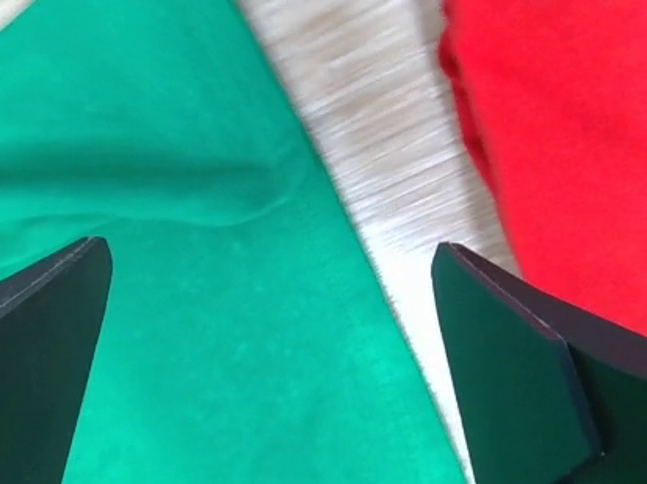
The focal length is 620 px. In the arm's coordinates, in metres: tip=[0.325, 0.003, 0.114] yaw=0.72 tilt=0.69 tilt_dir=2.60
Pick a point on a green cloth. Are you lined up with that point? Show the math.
Green cloth: at (260, 420)
Going straight down, the gripper lands at: (334, 170)
Gap right in the image ≈ -0.030 m
Gap up in the image ≈ -0.121 m
Image right, in the arm's axes = (cos(yaw), sin(yaw)) = (cos(0.72), sin(0.72)) = (0.752, 0.659)
Image up, in the arm's axes = (-sin(yaw), cos(yaw)) = (-0.659, 0.752)
Move = gap right × image right + gap up × image up = -0.030 × (0.752, 0.659) + (-0.121) × (-0.659, 0.752) = (0.057, -0.111) m
Target = tip + move = (0.325, 0.003) + (0.057, -0.111) = (0.382, -0.108) m
Length of the move = √(0.057² + (-0.111)²) = 0.125 m
Lined up (within 0.02 m)? 0.125 ≥ 0.02, so no
